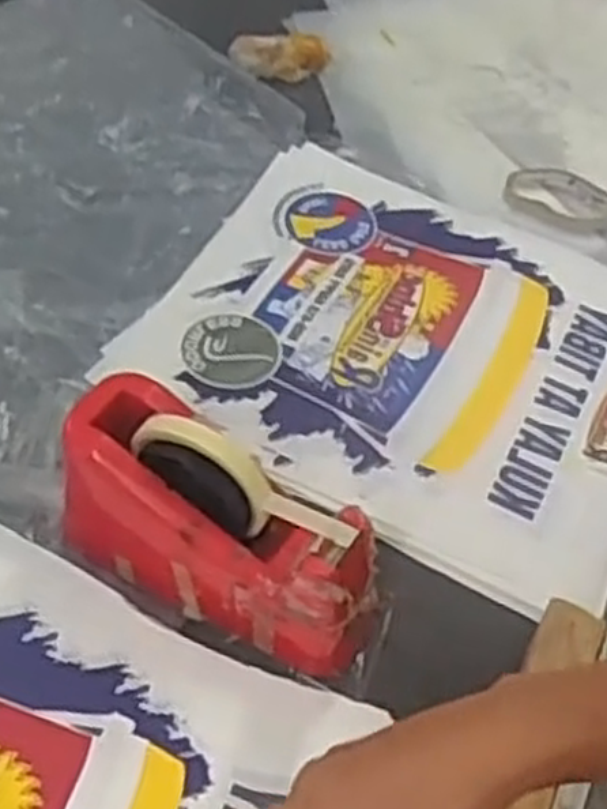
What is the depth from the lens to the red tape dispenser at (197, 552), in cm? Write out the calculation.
Edges: (62, 433), (375, 631)
Physical size across the view ≈ 21.9 cm
Size in the image = √((375 - 62)² + (631 - 433)²) = 370 px
Focal length ≈ 1050 px
Distance = focal length · physical size / size in the image = 1050 · 21.9 / 370 = 62.1 cm
